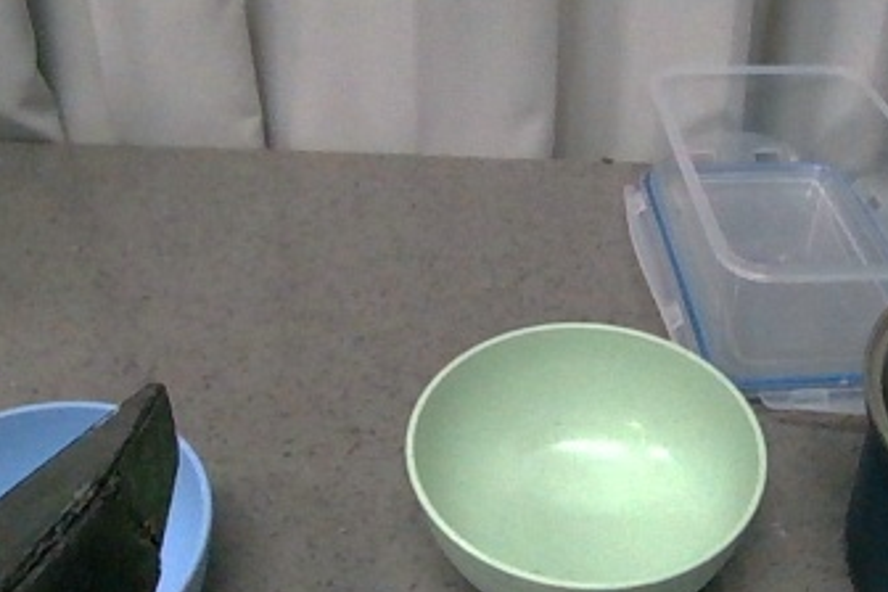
What side-to-side motion aligns the claw with the green bowl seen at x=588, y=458? Answer: 2.8 cm to the right.
Along the gripper's forward direction, how far do the fingertips have left to the green bowl? Answer: 25.5 cm.
Relative to the claw's center line in the wrist camera, how far up or down is the green bowl? Answer: 26.3 cm down.
